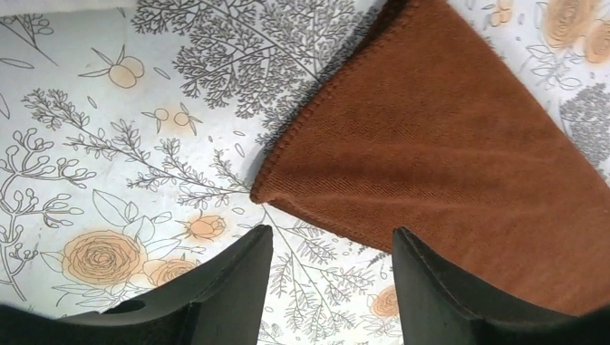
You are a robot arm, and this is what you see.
- i need the depth for the surface at <501, 117>
(Unit: mm)
- About 235 mm.
- Between the surface at <418, 241> and the surface at <266, 110>, which is at greater depth?
- The surface at <266, 110>.
- From this vantage point, how far off is the surface at <518, 282> in mm?
- About 336 mm.
- I'm wondering how far the surface at <501, 117> is from the surface at <266, 110>. (Unit: mm)
- About 146 mm.
